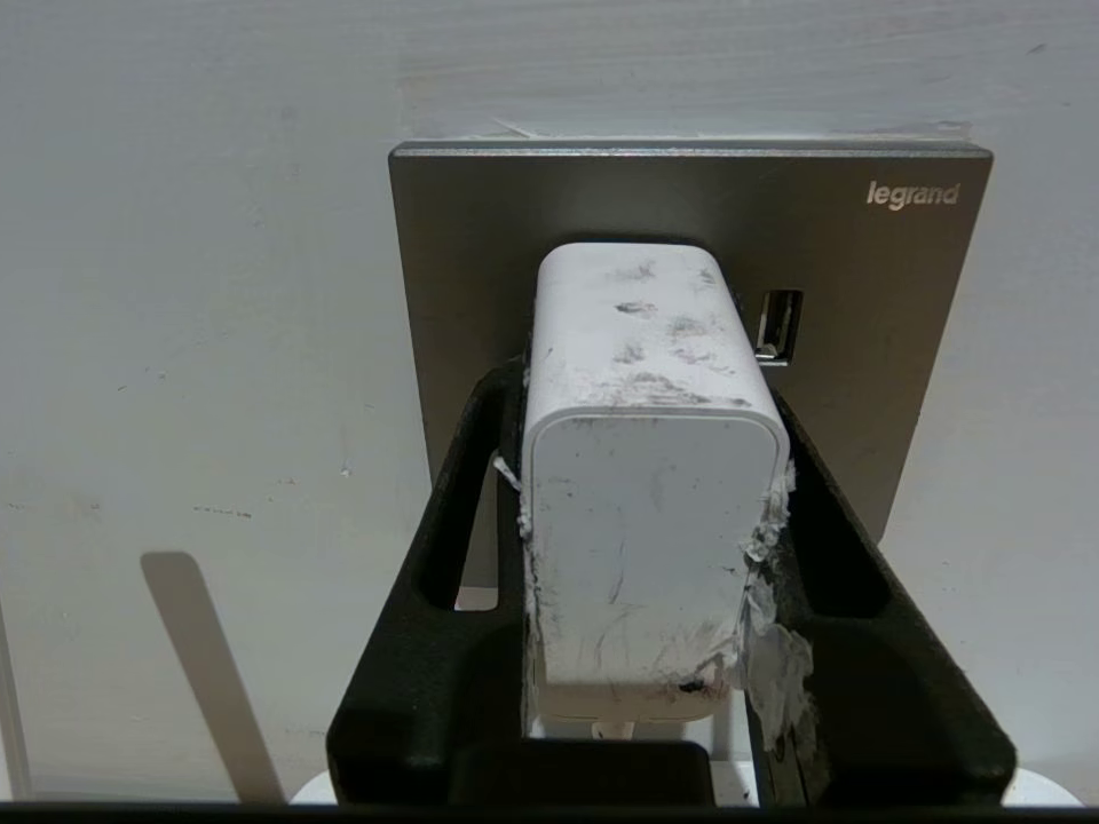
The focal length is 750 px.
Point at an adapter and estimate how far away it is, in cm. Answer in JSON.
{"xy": [650, 482], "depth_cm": 8.9}
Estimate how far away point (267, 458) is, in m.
0.150
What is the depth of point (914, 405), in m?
0.131
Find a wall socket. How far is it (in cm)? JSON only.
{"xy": [890, 345], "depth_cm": 12.5}
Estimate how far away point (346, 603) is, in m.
0.168
